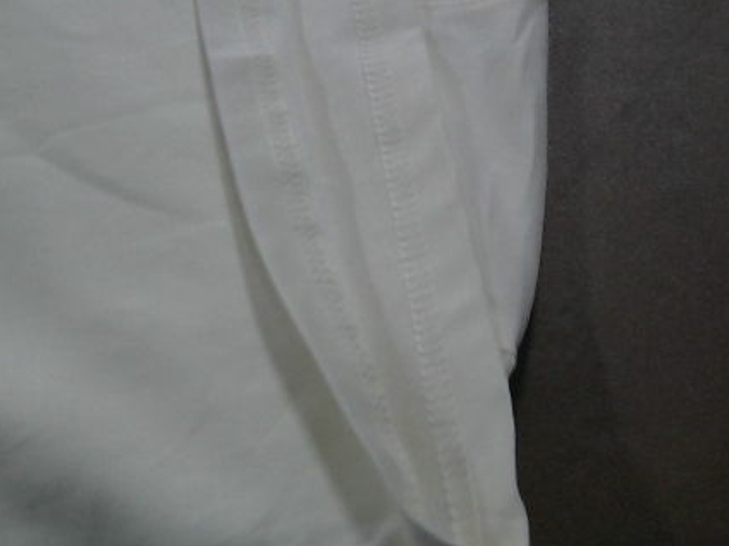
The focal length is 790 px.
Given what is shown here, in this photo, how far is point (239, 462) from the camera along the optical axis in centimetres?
20.2

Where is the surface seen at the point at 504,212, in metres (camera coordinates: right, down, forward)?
(0.037, -0.016, 0.210)

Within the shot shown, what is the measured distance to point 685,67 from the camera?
21.7 centimetres

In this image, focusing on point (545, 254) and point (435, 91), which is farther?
point (435, 91)

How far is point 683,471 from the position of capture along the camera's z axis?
182 mm

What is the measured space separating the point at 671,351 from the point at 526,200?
0.05 m

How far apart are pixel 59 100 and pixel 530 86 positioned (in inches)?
5.82

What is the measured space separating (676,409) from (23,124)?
0.21 m

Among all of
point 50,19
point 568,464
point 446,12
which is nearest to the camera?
point 568,464

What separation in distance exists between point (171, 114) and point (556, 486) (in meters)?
0.15

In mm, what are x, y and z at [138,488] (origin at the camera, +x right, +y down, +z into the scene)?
(-57, 54, 204)

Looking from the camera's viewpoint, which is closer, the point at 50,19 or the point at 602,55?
the point at 602,55

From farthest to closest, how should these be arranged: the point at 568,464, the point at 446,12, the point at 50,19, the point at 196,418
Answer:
the point at 50,19 → the point at 446,12 → the point at 196,418 → the point at 568,464

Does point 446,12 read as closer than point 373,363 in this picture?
No

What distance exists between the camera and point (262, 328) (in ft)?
0.70

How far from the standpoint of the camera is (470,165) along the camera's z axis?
0.22 m

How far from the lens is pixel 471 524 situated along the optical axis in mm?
179

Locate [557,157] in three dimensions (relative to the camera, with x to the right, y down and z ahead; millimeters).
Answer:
(53, -32, 215)

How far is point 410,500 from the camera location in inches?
7.18

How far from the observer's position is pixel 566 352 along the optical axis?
19.6 centimetres

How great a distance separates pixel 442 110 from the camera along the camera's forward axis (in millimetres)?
225

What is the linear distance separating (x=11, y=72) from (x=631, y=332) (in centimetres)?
21.0

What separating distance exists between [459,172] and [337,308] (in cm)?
5.1
